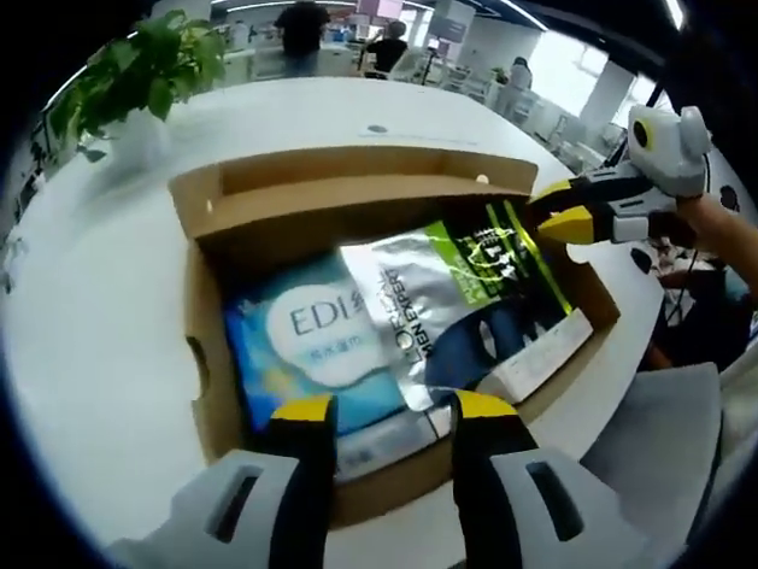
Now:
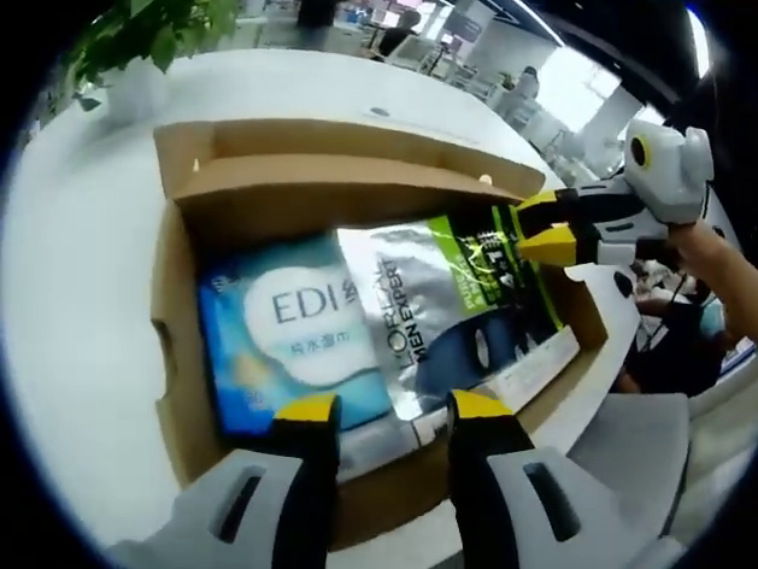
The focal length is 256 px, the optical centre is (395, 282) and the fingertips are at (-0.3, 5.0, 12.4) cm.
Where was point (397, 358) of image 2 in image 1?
[406, 355]
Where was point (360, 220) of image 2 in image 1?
[363, 235]
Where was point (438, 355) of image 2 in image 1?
[444, 349]
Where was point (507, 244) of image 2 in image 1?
[506, 238]
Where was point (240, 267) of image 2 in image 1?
[259, 290]
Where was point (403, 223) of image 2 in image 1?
[403, 233]
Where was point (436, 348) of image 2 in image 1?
[442, 344]
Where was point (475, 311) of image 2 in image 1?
[477, 305]
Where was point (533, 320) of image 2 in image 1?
[539, 307]
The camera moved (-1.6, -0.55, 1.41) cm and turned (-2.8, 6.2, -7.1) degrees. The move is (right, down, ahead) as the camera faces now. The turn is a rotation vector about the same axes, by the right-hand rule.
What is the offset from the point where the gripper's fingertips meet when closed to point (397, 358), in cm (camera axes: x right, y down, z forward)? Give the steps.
Match in image 1: (406, 355)
Lens distortion: small
Without the rotation = (406, 355) rotated by (2.8, -6.2, 7.1) degrees = (370, 341)
Disparity in x = 370 − 397 = -27 px
Pixels from centre = 370 − 395 = -25 px
Depth = (focal length × move right − pixels from centre × move ahead) ÷ disparity = (256 × (-1.6) − (-25) × 1.41) ÷ (-27) = (-409.6 − (-35.25)) ÷ (-27) = -374.35 ÷ (-27) = 13.9 cm
Right of the camera = (x − centre x) × depth ÷ focal length = (397 − 395) × 13.9 ÷ 256 = 0.1 cm
Down from the camera = (y − centre y) × depth ÷ focal length = (358 − 282) × 13.9 ÷ 256 = 4.1 cm
Offset = (right, down, depth) − fingertips = (0.1, 4.1, 13.9) − (-0.3, 5.0, 12.4) = (0.4, -0.9, 1.5) cm
If I closed now, would that point be between the fingertips? maybe
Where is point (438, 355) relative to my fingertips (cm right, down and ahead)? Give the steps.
Match in image 1: (444, 349)
Lens distortion: small
Without the rotation = (444, 349) rotated by (2.8, -6.2, 7.1) degrees = (408, 339)
Disparity in x = 408 − 438 = -30 px
Pixels from centre = 408 − 395 = 13 px
Depth = (focal length × move right − pixels from centre × move ahead) ÷ disparity = (256 × (-1.6) − 13 × 1.41) ÷ (-30) = (-409.6 − 18.33) ÷ (-30) = -427.93 ÷ (-30) = 14.3 cm
Right of the camera ≈ 2.5 cm
Down from the camera ≈ 4.2 cm
Offset = (right, down, depth) − fingertips = (2.5, 4.2, 14.3) − (-0.3, 5.0, 12.4) = (2.8, -0.8, 1.9) cm
If I closed now, would that point be between the fingertips? no
